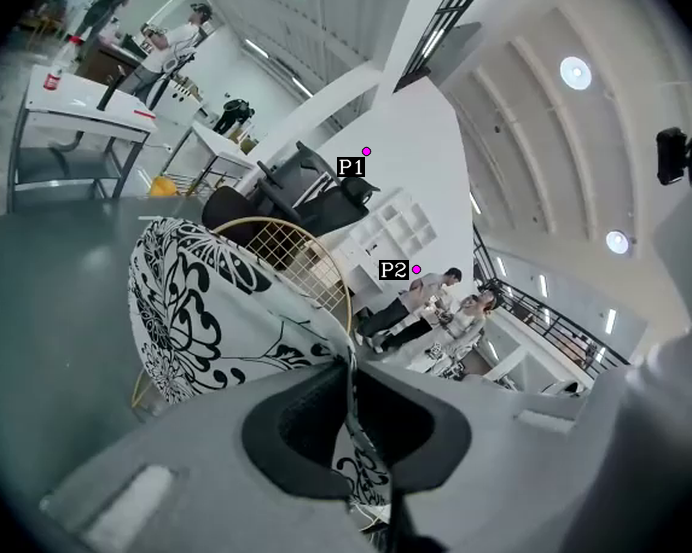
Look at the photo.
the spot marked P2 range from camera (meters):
3.06
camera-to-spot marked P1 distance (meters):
2.47
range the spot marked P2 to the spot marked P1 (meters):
2.11
